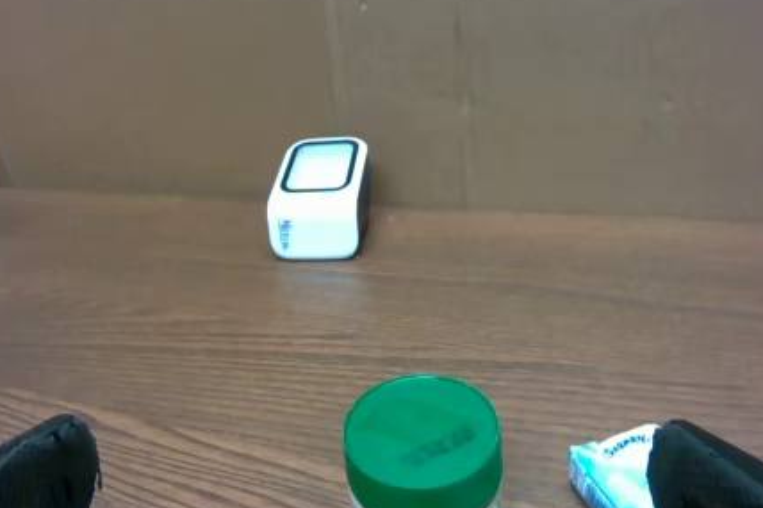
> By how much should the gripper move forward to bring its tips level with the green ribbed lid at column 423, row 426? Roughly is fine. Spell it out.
Eleven centimetres.
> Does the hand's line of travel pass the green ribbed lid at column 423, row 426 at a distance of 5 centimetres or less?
No.
